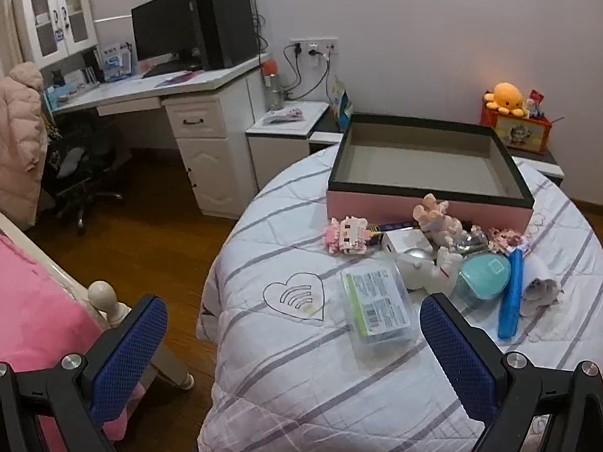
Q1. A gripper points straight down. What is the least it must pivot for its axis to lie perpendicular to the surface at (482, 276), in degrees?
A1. 6

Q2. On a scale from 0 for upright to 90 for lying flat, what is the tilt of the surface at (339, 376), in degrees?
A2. 90

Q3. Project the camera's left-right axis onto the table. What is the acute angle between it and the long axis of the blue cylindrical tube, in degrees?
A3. 65

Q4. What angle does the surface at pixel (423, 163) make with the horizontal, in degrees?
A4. 1

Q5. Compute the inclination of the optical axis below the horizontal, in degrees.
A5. 42

